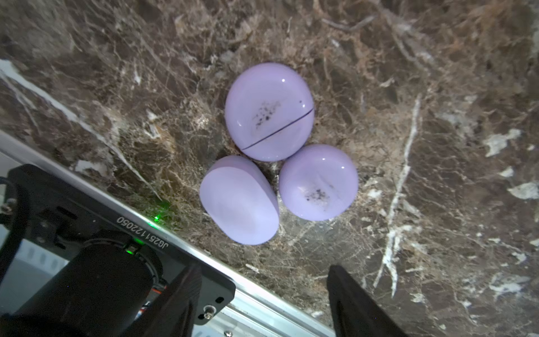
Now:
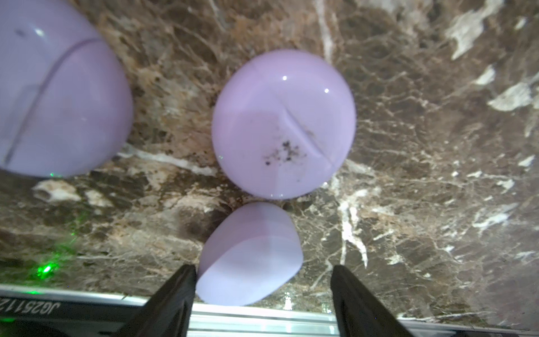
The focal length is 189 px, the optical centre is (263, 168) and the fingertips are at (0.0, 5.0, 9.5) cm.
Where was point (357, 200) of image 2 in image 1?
[402, 232]
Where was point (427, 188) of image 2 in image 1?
[456, 239]
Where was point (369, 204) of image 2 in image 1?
[410, 239]
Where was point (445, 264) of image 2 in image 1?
[461, 320]
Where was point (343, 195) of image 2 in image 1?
[393, 225]
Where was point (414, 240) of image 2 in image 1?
[438, 284]
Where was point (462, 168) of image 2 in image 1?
[485, 232]
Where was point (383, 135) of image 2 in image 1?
[432, 190]
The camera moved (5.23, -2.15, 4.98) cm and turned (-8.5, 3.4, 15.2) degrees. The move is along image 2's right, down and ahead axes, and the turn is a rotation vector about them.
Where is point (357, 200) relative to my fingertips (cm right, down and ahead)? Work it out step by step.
Match in image 1: (402, 232)
Lens distortion: small, but non-square pixels can throw off triangulation
Depth by eye ≈ 10.7 cm
Right of the camera = (x − centre x) × depth ÷ focal length = (357 − 263) × 10.7 ÷ 189 = 5.3 cm
Down from the camera = (y − centre y) × depth ÷ focal length = (200 − 168) × 10.7 ÷ 189 = 1.8 cm
From the fingertips = (right, down, depth) − fingertips = (5.3, 1.8, 10.7) − (0.0, 5.0, 9.5) = (5.3, -3.2, 1.2) cm
Between the fingers? no
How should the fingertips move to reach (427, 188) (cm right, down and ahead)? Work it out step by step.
Match in image 1: (456, 239)
Lens distortion: small, but non-square pixels can throw off triangulation
Depth by eye ≈ 10.8 cm
Right of the camera = (x − centre x) × depth ÷ focal length = (427 − 263) × 10.8 ÷ 189 = 9.4 cm
Down from the camera = (y − centre y) × depth ÷ focal length = (188 − 168) × 10.8 ÷ 189 = 1.1 cm
From the fingertips = (right, down, depth) − fingertips = (9.4, 1.1, 10.8) − (0.0, 5.0, 9.5) = (9.4, -3.9, 1.3) cm
Between the fingers? no
